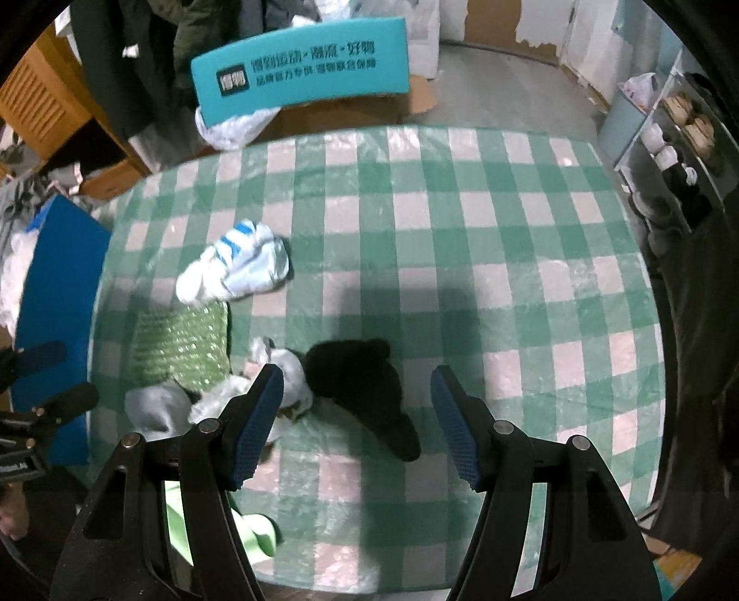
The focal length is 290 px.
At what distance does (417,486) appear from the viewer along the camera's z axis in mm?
162

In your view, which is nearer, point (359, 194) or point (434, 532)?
point (434, 532)

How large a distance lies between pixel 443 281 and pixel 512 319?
0.206ft

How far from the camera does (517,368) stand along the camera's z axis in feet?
0.604

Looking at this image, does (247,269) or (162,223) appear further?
(162,223)

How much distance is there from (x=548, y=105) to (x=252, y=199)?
1.211 metres

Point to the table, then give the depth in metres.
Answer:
(462, 231), 0.221 metres

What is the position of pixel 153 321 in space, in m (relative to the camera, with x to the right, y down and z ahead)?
(-0.187, 0.020, 0.212)

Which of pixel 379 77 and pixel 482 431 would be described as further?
pixel 379 77

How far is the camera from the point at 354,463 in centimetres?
17.5

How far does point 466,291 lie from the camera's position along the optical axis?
8.20 inches

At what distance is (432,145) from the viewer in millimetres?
234

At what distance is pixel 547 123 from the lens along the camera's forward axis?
71.5cm

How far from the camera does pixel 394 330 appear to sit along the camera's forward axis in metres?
0.207

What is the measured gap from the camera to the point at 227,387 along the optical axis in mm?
183

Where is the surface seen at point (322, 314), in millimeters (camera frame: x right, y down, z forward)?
(-27, 12, 217)

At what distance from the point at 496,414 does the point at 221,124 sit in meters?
0.542

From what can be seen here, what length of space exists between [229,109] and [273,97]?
0.260 ft
